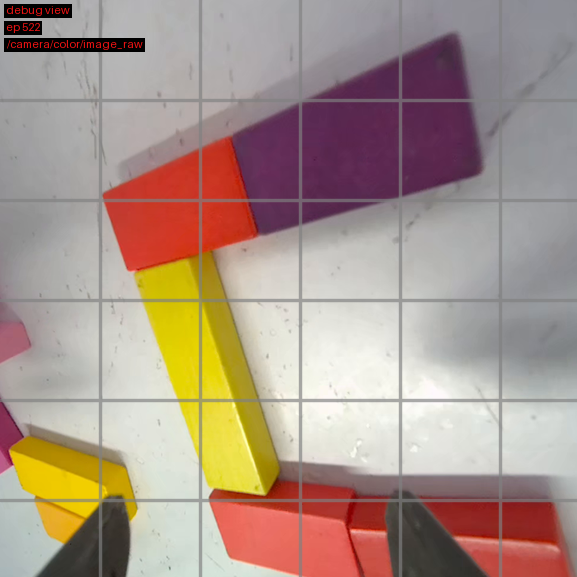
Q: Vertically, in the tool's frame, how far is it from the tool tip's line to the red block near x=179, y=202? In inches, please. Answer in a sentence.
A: Viewed through the wrist-mounted camera, the red block near x=179, y=202 is displaced vertically from the gripper's boresight by 2.1 inches up.
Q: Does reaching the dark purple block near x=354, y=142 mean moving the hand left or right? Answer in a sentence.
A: Relative to my fingers, the dark purple block near x=354, y=142 is on my right.
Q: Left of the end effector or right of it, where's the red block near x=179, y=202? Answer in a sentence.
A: Relative to the gripper, the red block near x=179, y=202 is on the left.
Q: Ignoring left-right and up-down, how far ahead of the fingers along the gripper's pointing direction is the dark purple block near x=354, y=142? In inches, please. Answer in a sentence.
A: Along the tool axis, the dark purple block near x=354, y=142 sits beyond the tool tip by 1.6 inches.
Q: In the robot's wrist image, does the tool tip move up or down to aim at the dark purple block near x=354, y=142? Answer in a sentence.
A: To point right at the dark purple block near x=354, y=142, the image-frame shift for the gripper is up.
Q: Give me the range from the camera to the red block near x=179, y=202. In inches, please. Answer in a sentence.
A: The z-distance from the camera to the red block near x=179, y=202 is 5.1 inches.
